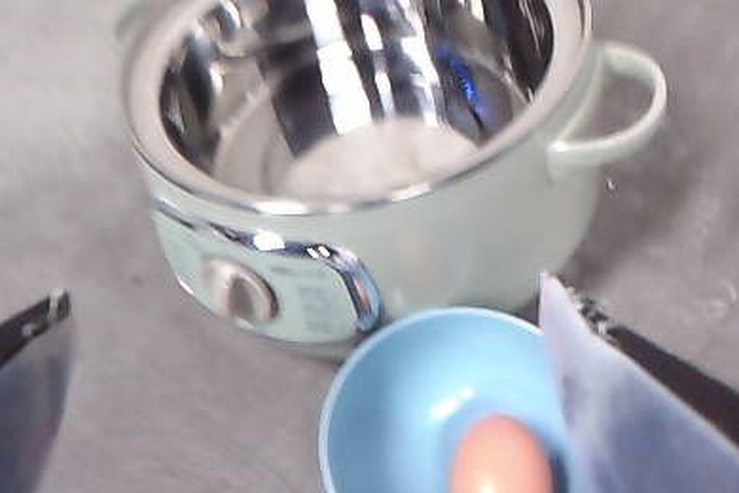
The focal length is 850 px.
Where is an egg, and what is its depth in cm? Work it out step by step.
Location: (501, 478)
Edges: (450, 487), (554, 487)
Apparent size = 554 - 450 = 104 px
Physical size ≈ 4.3 cm
Distance = focal length * physical size / apparent size = 850 * 4.3 / 104 = 35.1 cm
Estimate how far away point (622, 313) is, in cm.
43.7
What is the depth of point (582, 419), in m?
0.119
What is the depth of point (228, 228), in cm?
37.0
